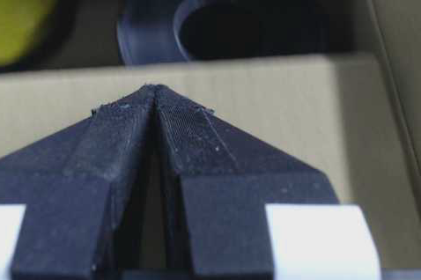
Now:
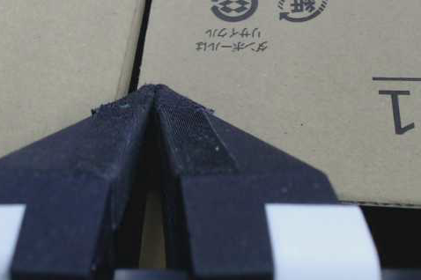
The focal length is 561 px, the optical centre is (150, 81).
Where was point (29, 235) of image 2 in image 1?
on the gripper
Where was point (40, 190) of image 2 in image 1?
on the gripper
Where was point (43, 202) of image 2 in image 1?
on the gripper
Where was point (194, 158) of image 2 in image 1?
on the gripper
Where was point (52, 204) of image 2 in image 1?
on the gripper
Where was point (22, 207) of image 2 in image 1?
on the gripper
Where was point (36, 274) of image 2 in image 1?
on the gripper
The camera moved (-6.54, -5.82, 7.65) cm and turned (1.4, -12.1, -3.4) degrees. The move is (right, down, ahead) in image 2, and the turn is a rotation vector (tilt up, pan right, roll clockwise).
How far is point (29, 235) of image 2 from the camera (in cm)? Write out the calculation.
In image 1: it moves with the camera, so can't triangulate
Depth ~ 6.7 cm
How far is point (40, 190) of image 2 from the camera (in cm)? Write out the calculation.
In image 1: it moves with the camera, so can't triangulate
Depth ~ 7.4 cm
